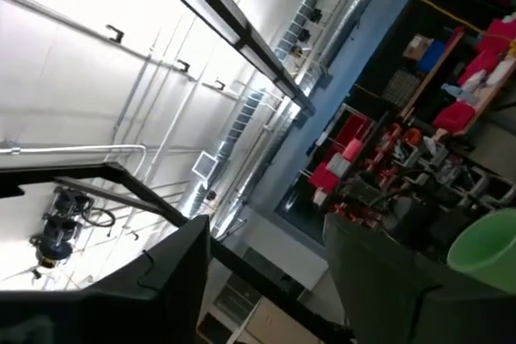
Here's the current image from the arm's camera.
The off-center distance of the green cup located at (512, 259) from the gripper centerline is 25.4 centimeters to the right.
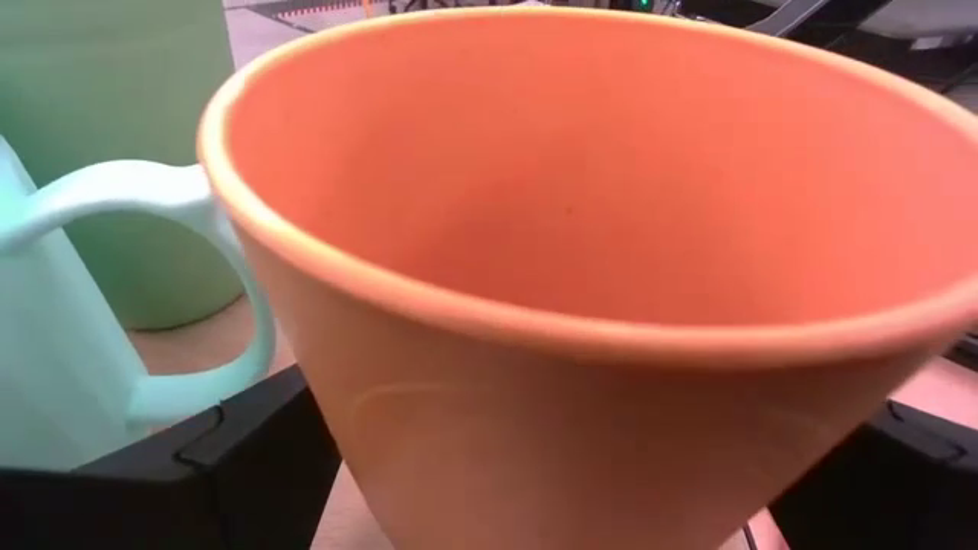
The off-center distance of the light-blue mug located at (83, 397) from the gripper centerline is 8.9 centimeters to the left.
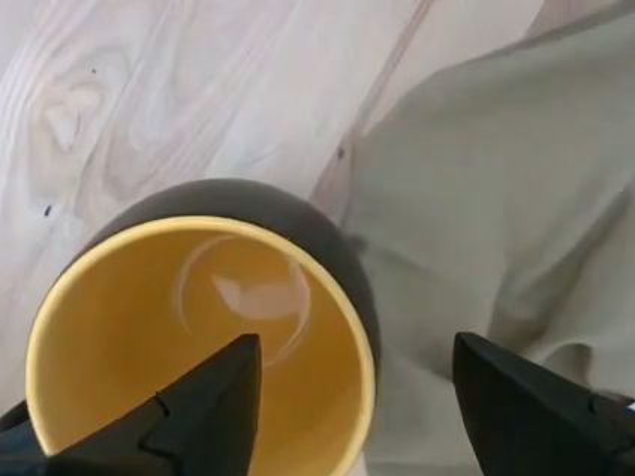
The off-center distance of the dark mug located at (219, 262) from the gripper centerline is 5.2 centimeters to the left.
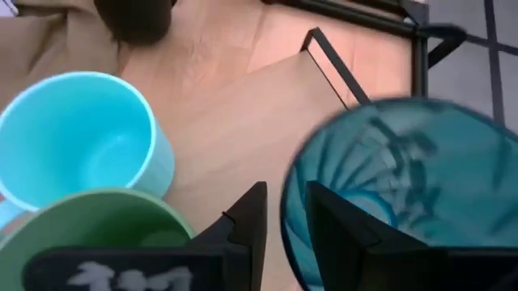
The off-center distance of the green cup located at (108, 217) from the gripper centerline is 9.5 centimeters to the left.
